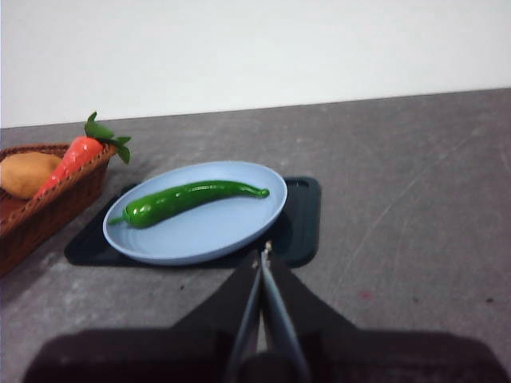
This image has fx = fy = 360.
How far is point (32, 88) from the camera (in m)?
0.834
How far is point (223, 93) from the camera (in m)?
0.768
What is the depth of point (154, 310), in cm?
30.6
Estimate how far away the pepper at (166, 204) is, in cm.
39.8
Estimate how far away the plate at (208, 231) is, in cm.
37.0
